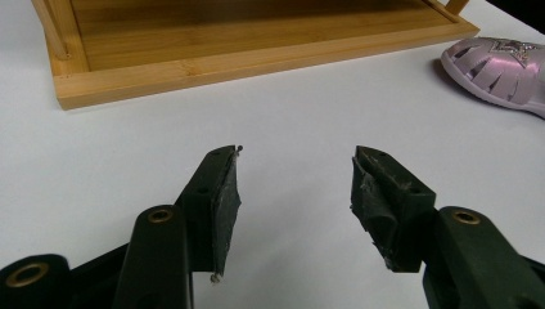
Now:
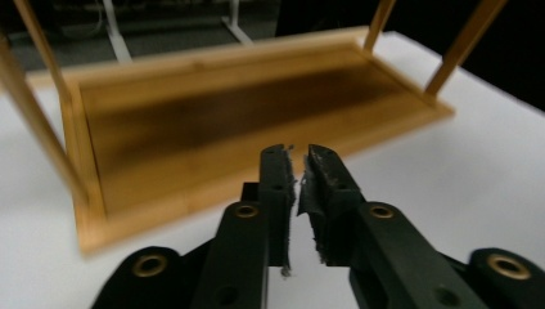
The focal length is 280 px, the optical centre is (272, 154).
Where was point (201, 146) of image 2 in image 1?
[202, 23]
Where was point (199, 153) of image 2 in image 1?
[200, 30]
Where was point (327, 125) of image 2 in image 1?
[342, 24]
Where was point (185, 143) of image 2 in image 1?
[184, 19]
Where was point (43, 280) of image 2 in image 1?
[11, 125]
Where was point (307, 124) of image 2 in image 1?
[321, 20]
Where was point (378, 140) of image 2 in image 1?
[398, 43]
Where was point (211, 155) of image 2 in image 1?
[214, 33]
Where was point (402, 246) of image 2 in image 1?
on the gripper
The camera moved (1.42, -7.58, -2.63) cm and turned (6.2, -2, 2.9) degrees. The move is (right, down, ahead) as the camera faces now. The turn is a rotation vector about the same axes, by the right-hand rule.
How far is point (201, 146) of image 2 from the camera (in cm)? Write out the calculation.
Match in image 1: (202, 23)
Lens distortion: small
Without the rotation = (202, 23) rotated by (-6.2, 2, -2.9) degrees = (210, 62)
Disparity in y = 62 - 146 = -84 px
Pixels from centre = 62 - 154 = -92 px
Depth = (focal length · move down - pixels from centre · move ahead) / disparity = (280 · (-7.58) - (-92) · (-2.63)) / (-84) = (-2122.4 - 241.96) / (-84) = -2364.36 / (-84) = 28.1 cm
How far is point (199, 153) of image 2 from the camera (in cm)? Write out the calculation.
Match in image 1: (200, 30)
Lens distortion: small
Without the rotation = (200, 30) rotated by (-6.2, 2, -2.9) degrees = (208, 69)
Disparity in y = 69 - 153 = -84 px
Pixels from centre = 69 - 154 = -85 px
Depth = (focal length · move down - pixels from centre · move ahead) / disparity = (280 · (-7.58) - (-85) · (-2.63)) / (-84) = (-2122.4 - 223.55) / (-84) = -2345.95 / (-84) = 27.9 cm
